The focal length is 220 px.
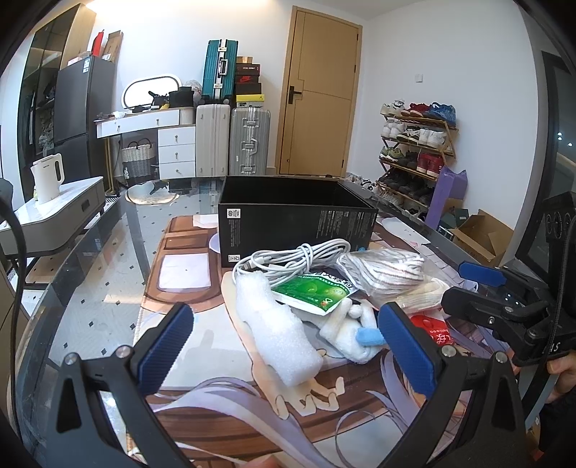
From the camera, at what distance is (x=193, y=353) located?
13.9 cm

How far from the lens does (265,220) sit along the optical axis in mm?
217

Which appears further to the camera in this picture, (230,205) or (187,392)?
(230,205)

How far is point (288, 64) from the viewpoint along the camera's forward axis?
73.24 inches

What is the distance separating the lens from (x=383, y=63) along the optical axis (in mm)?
1659

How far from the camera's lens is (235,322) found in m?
0.17

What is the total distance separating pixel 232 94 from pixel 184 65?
71.8 cm

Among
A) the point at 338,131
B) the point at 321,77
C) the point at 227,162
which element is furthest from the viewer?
the point at 338,131

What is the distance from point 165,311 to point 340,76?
2.87m

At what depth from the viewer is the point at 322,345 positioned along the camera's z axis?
0.529 ft

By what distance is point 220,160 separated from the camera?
71.20 inches

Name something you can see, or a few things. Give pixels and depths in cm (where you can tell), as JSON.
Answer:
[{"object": "white plush toy", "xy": [346, 328], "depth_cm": 15.0}, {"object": "white foam sleeve", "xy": [277, 324], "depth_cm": 13.0}, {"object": "coiled white cable", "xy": [288, 257]}, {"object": "kettle", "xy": [47, 176]}, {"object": "cardboard box", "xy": [479, 234]}, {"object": "green packet", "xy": [313, 292], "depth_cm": 17.5}]

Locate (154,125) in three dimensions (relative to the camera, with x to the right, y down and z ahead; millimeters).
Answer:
(-1133, -970, 1457)

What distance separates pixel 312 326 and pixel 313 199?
213 mm

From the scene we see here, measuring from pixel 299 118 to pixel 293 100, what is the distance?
22.5cm

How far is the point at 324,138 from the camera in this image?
2455 mm

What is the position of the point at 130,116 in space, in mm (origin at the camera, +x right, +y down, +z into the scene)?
(-1345, -1054, 1325)

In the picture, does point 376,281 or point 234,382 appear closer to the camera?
point 234,382
